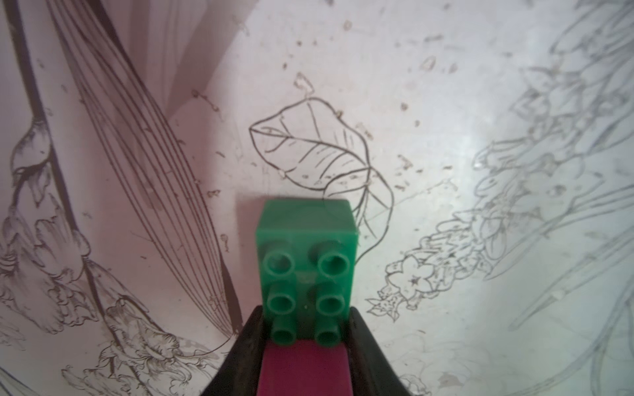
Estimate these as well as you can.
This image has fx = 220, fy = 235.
1. Break down the path from the hand to the pink brick at column 304, row 366 into its three gripper-frame parts. I need it in millimetres.
1 mm to the left / 2 mm down / 16 mm back
2. Do you know how far the fingertips are from the green brick at column 306, row 261? I need it in millimetres.
35 mm
